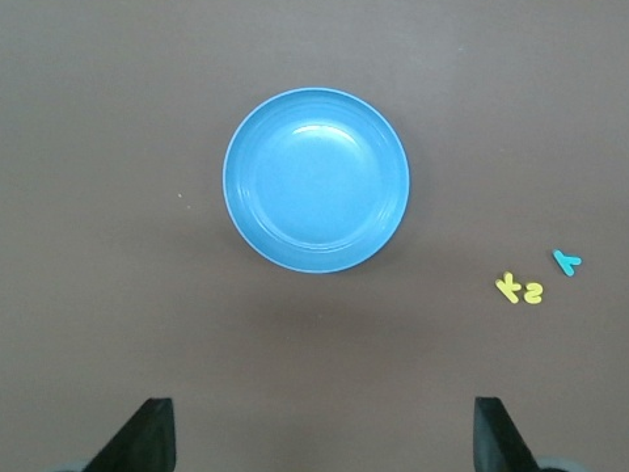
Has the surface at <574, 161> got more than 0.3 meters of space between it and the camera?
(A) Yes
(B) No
A
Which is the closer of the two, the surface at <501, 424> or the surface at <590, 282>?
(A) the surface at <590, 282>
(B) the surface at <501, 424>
B
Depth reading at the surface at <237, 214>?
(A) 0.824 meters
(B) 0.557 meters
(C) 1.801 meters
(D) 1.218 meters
B
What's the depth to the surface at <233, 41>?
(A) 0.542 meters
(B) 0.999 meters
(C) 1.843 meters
A
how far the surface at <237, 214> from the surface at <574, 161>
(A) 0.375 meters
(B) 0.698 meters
A
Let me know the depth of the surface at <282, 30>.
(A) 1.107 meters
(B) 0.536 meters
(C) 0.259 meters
B
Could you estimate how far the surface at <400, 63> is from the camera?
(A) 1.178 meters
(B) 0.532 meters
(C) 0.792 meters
B
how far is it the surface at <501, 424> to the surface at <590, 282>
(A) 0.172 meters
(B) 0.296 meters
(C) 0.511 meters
C
